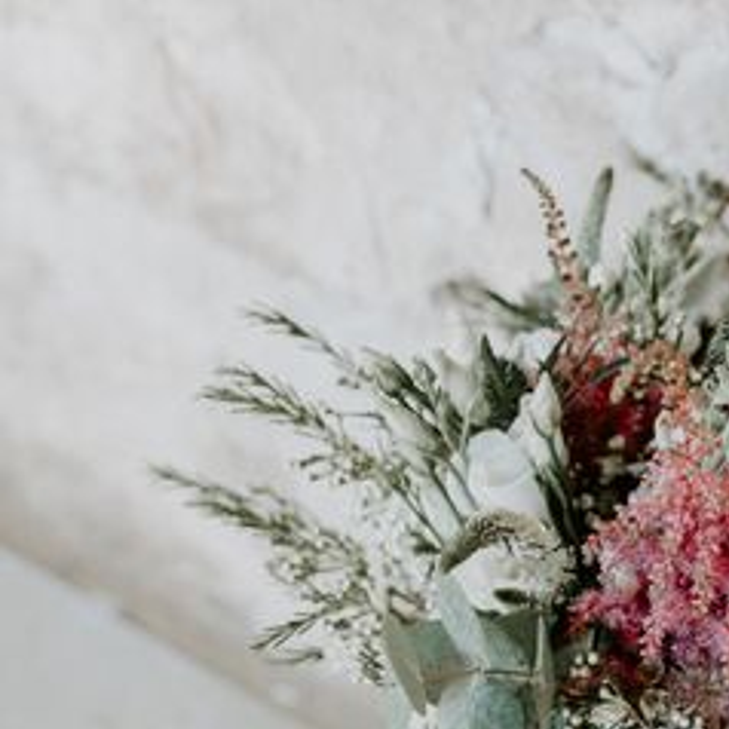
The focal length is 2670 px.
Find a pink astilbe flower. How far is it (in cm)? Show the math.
Pixel: (693, 571)
Opposite edges: (660, 448), (727, 681)
Size in the image = sqrt((727 - 660)^2 + (681 - 448)^2) = 242 px
Physical size ≈ 7.0 cm
Distance = focal length * physical size / size in the image = 2670 * 7.0 / 242 = 77.2 cm
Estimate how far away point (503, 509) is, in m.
0.792
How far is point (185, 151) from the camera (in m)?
1.139
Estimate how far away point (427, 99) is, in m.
1.047
